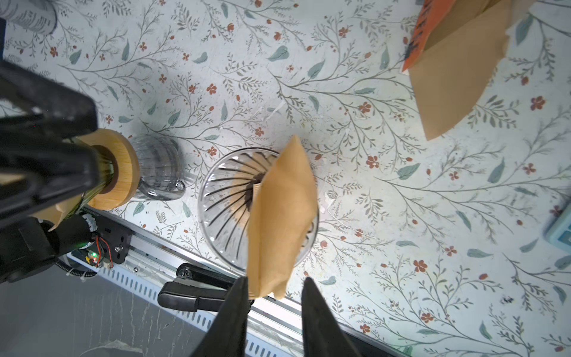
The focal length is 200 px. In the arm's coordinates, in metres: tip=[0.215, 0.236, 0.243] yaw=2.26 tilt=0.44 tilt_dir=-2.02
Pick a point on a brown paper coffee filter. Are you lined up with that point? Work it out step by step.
Brown paper coffee filter: pixel (281, 216)
Going straight down, the gripper lands at: (286, 244)
Offset right in the picture ≈ -0.003 m
Offset up in the picture ≈ 0.020 m
Picture right, in the arm's axes = (cos(yaw), sin(yaw)) = (cos(2.26), sin(2.26)) = (-0.636, 0.772)
Picture up, in the arm's axes = (-sin(yaw), cos(yaw)) = (-0.772, -0.636)
Move = offset right × picture right + offset up × picture up = -0.003 × (-0.636, 0.772) + 0.020 × (-0.772, -0.636) = (-0.014, -0.015) m
Target = tip + move = (0.215, 0.236) + (-0.014, -0.015) = (0.201, 0.221) m
Length of the move = √((-0.014)² + (-0.015)²) = 0.021 m
Lined up (within 0.02 m)? 0.021 ≥ 0.02, so no
